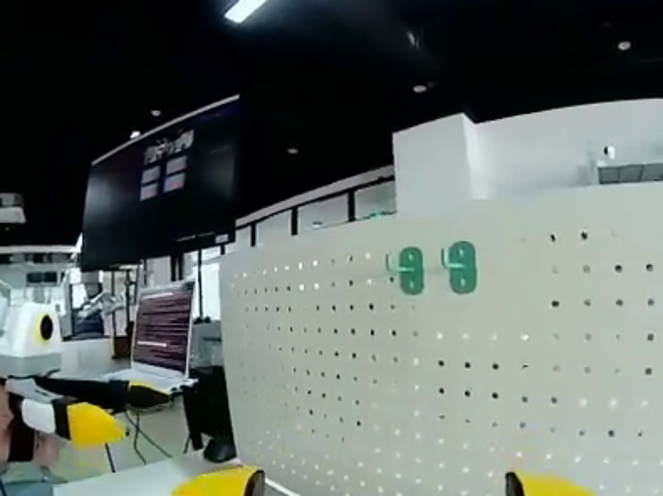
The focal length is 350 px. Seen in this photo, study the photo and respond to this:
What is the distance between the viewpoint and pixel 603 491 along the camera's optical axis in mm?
169

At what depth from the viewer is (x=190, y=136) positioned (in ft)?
2.573

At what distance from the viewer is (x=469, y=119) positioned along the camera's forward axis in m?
2.807

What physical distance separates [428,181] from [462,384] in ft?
9.132

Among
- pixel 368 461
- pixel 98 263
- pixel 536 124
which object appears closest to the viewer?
pixel 368 461

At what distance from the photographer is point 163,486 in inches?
17.11

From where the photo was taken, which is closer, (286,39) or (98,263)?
(98,263)

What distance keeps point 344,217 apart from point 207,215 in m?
3.626

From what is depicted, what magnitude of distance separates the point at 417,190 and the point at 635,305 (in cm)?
286.6

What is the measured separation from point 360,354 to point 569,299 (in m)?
0.216

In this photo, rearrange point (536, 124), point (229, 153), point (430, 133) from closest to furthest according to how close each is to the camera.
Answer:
point (229, 153), point (536, 124), point (430, 133)

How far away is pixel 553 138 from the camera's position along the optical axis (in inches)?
92.14

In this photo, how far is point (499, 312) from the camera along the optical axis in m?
0.260

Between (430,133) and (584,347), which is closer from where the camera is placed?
(584,347)

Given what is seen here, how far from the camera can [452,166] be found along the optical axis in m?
2.744

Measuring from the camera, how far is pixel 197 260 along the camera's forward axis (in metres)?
6.298

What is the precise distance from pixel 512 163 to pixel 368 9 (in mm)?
1647

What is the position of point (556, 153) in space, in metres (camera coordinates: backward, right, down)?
(-2.319, 1.706, -0.820)

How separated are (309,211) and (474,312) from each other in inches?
178.82

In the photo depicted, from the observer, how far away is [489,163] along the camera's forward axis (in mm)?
2726

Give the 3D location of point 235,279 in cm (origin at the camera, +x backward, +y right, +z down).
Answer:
(-53.6, -14.8, 4.4)

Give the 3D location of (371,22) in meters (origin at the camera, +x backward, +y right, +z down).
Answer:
(-2.106, 0.216, -1.590)

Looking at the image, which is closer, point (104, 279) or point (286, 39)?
point (286, 39)
